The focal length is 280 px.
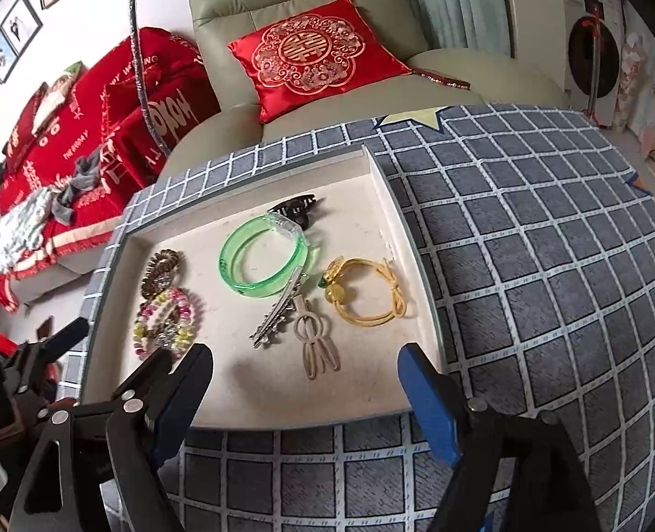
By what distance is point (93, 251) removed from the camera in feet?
3.157

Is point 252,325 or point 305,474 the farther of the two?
point 252,325

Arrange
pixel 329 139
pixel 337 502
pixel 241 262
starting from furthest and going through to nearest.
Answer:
1. pixel 329 139
2. pixel 241 262
3. pixel 337 502

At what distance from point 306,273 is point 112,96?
994 mm

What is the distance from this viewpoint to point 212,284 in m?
0.231

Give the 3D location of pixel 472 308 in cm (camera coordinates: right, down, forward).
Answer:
(9.5, 2.7, 16.6)

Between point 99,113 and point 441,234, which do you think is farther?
point 99,113

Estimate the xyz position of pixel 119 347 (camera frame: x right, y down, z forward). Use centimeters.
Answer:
(-20.9, 8.2, 22.1)

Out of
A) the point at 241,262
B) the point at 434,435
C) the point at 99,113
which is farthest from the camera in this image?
the point at 99,113

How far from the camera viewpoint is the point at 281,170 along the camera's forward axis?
0.248 metres

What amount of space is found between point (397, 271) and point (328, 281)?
0.161 feet

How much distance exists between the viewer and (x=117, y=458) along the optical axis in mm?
44

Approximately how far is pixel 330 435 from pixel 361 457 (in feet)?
0.077

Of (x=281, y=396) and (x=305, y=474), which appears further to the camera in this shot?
(x=281, y=396)

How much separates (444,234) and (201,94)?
1.239 m

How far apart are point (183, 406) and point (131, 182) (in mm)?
892

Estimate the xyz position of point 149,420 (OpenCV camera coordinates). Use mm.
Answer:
(-52, 46, 63)

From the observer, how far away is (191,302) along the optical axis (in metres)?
0.222

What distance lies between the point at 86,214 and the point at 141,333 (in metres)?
1.024

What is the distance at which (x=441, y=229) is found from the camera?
205 mm

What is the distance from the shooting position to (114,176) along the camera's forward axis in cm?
65.7

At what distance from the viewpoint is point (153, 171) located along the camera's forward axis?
27.39 inches

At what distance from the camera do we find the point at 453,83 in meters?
0.473
